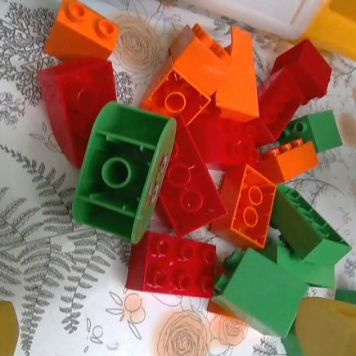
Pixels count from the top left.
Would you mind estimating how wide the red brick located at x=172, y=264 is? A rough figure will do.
32 mm

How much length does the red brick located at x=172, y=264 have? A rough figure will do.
51 mm

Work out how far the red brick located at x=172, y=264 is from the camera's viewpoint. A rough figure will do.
174 mm

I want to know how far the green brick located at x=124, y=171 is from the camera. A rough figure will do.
148 mm

